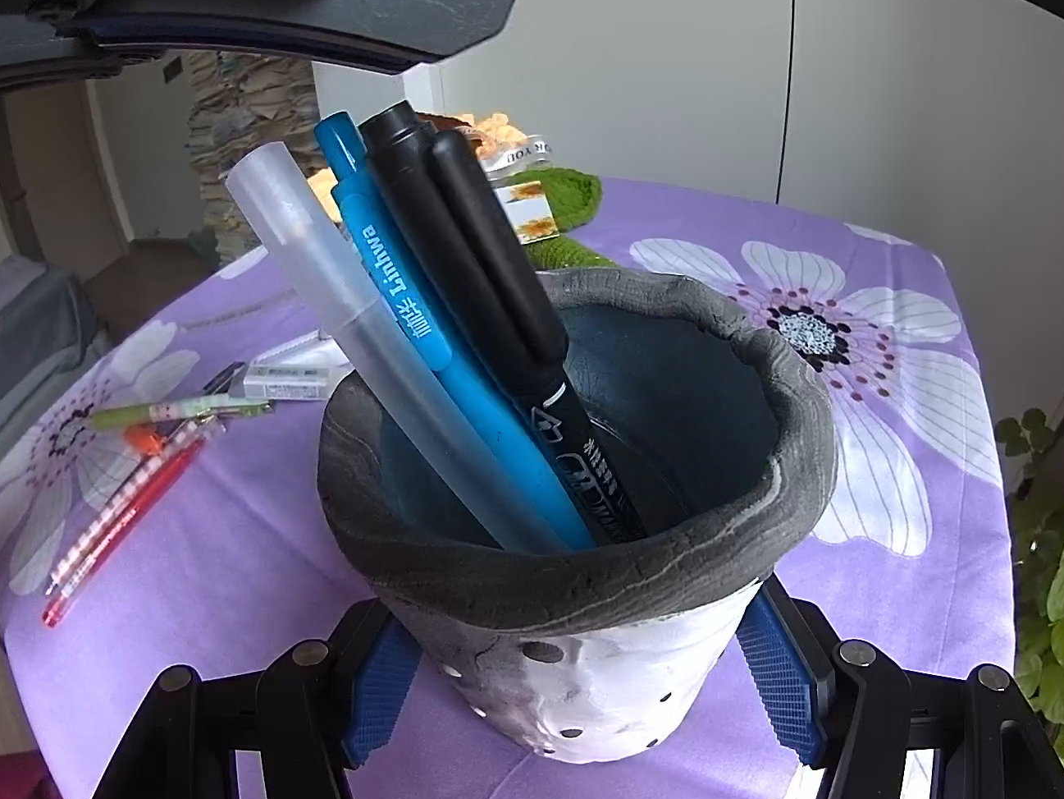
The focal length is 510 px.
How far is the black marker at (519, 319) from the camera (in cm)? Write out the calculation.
True size ≈ 1.2 cm
Edges: (471, 345), (550, 304)
Apparent size = √((550 - 471)² + (345 - 304)²) = 89 px
Distance = focal length × true size / apparent size = 510 × 1.2 / 89 = 6.9 cm
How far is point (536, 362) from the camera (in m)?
0.071
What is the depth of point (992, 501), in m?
0.160
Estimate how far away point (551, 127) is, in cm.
64.0
